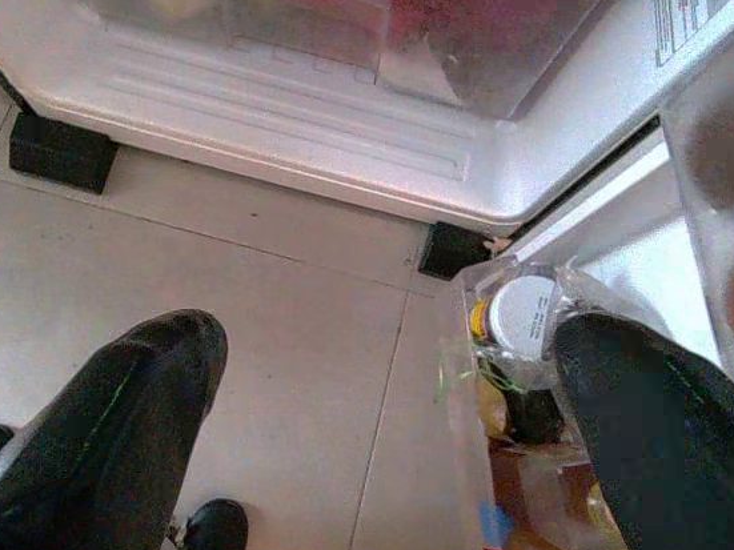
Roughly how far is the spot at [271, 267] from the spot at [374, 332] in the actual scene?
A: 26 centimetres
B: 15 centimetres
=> B
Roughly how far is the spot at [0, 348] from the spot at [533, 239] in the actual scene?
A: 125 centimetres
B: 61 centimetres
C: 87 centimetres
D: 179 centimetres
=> B
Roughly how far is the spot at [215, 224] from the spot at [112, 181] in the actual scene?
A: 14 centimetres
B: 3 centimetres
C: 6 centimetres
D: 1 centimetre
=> A
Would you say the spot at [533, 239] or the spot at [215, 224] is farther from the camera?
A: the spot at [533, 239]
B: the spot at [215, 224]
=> B
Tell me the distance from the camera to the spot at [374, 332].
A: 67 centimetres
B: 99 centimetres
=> A
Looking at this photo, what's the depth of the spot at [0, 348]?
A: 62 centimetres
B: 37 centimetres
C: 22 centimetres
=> A
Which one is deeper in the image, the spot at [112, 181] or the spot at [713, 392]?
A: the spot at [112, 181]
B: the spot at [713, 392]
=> A
